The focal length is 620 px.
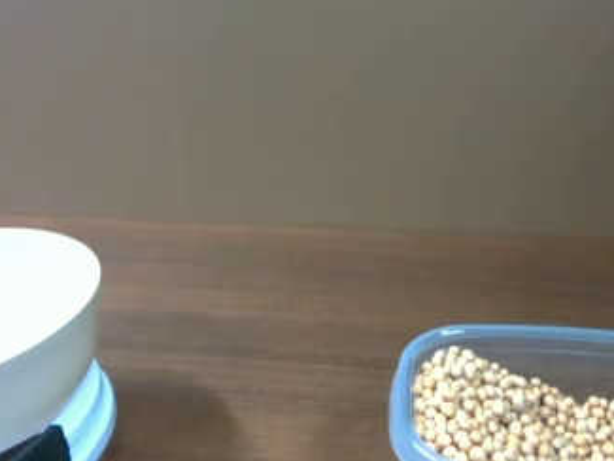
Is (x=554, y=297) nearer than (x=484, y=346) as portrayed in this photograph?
No

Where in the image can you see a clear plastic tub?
(575, 448)

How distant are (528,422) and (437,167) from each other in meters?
0.344

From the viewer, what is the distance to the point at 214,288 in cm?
53.3

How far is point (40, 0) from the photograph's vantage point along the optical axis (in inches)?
23.36

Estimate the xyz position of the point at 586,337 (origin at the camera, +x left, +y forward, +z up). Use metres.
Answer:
(-0.153, 0.319, -0.058)

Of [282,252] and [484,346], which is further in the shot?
[282,252]

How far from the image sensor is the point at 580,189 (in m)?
0.582

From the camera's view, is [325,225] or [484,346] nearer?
[484,346]

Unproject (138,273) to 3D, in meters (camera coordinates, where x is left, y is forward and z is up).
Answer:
(0.148, 0.564, -0.038)

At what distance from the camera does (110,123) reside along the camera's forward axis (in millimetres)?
636

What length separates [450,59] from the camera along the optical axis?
21.71 inches

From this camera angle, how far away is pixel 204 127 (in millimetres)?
621

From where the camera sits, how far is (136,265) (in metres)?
0.576

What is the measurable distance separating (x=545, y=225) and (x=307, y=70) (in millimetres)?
283

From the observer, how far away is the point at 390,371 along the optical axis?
0.417 m

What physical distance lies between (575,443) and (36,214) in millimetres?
594

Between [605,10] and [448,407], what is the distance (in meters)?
0.407
